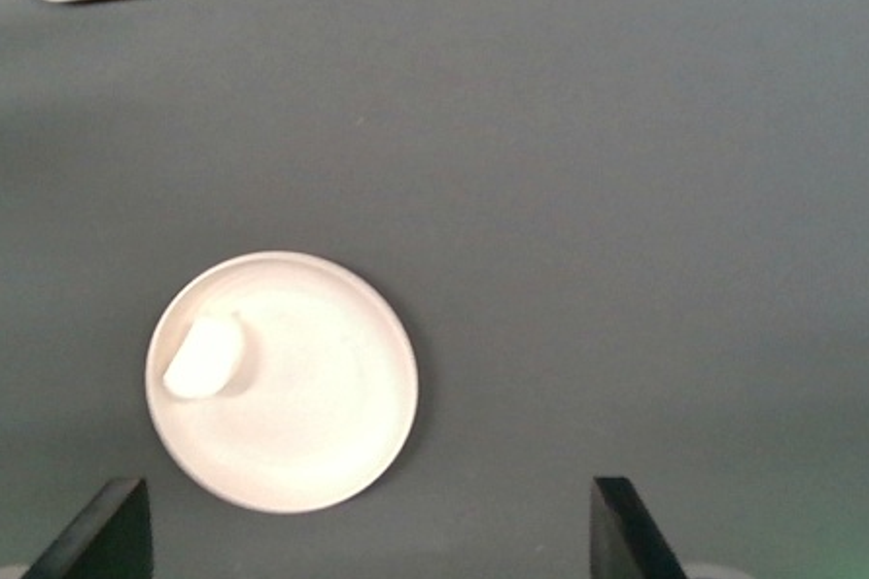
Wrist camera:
Would you mind estimating how wide the plate at (282, 383) is? Report lengths in inches. Round it. Digits only.
=> 8
What distance is the plate at (282, 383) from the camera at? Report lengths in inches. Round it. Digits only.
=> 22
